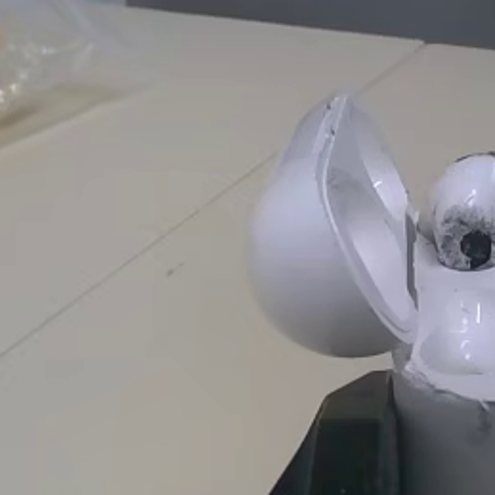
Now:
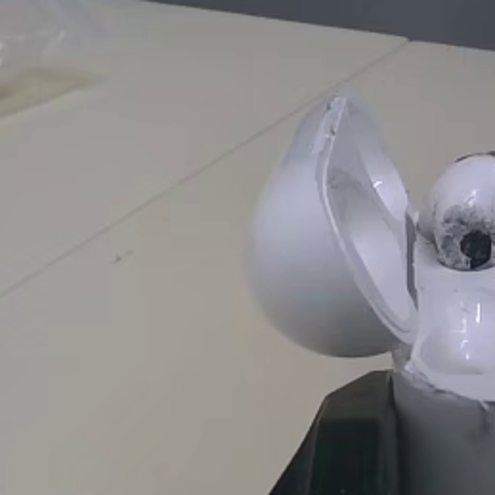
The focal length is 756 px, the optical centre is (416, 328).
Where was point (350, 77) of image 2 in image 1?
[370, 83]
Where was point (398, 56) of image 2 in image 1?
[414, 60]
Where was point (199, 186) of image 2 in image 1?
[236, 196]
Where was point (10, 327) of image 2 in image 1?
[73, 339]
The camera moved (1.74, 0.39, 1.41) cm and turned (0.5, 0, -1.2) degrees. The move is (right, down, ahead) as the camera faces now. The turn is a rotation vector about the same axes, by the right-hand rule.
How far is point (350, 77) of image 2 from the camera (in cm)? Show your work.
Same point in image 1: (370, 83)
Lens distortion: small
Corrected for the turn = (370, 83) rotated by (-0.5, 0, 1.2) degrees = (375, 89)
Parallax in x = 375 - 350 = 25 px
Pixels from centre = 375 - 416 = -41 px
Depth = (focal length * move right - pixels from centre * move ahead) / parallax = (756 * 1.74 - (-41) * 1.41) / 25 = (1315.44 - (-57.81)) / 25 = 1373.25 / 25 = 54.9 cm
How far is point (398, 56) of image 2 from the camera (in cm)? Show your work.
Same point in image 1: (414, 60)
Lens distortion: small
Corrected for the turn = (414, 60) rotated by (-0.5, 0, 1.2) degrees = (420, 67)
Parallax in x = 420 - 398 = 22 px
Pixels from centre = 420 - 416 = 4 px
Depth = (focal length * move right - pixels from centre * move ahead) / parallax = (756 * 1.74 - 4 * 1.41) / 22 = (1315.44 - 5.64) / 22 = 1309.8 / 22 = 59.5 cm
